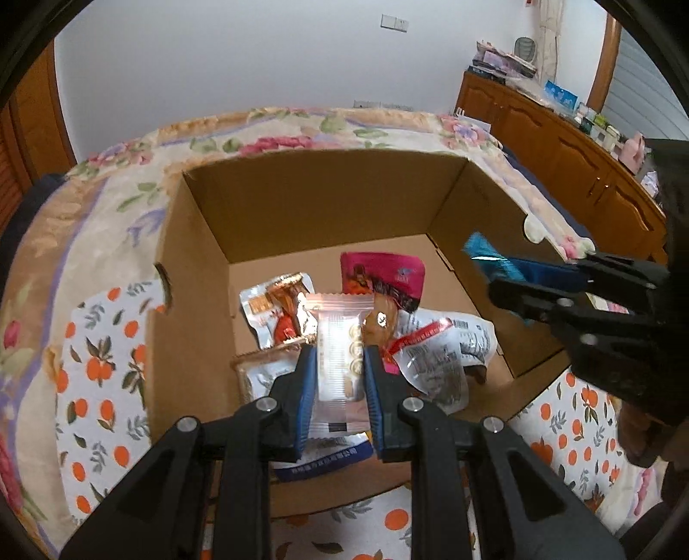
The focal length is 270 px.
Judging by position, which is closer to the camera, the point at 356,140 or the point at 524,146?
the point at 356,140

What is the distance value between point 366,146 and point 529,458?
651 mm

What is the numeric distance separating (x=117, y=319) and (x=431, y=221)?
0.408 m

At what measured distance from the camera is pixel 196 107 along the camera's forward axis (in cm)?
103.6

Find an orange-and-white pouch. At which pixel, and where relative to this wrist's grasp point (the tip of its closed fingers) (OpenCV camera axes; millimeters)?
(276,310), offset (-59, -13, 103)

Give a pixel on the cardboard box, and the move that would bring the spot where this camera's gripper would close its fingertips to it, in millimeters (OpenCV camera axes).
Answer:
[302, 207], offset (-40, -113, 123)

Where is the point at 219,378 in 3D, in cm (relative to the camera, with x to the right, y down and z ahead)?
(-8.4, 6.4, 16.1)

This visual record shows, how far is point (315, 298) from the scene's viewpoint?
13.0cm

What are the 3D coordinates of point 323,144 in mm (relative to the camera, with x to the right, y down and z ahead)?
(-45, -334, 559)

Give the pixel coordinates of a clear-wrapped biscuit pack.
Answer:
(340, 345)

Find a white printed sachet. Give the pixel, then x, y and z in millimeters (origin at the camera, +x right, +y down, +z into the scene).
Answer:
[439, 353], at (89, 62, 225)

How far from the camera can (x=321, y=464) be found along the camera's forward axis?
0.143m

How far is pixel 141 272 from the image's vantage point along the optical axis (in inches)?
11.10

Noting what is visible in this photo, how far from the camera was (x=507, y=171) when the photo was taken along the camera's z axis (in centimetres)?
64.1

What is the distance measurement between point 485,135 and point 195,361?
3.546 feet

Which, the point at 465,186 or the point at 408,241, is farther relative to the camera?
the point at 408,241

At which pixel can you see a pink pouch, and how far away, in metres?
(381, 276), 0.230 metres

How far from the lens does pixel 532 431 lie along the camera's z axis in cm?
19.7

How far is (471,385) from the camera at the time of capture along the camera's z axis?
0.742ft

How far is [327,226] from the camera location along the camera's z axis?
0.934 ft

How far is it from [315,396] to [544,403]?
0.281 metres

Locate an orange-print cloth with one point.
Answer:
(103, 366)

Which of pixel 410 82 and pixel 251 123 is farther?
pixel 410 82
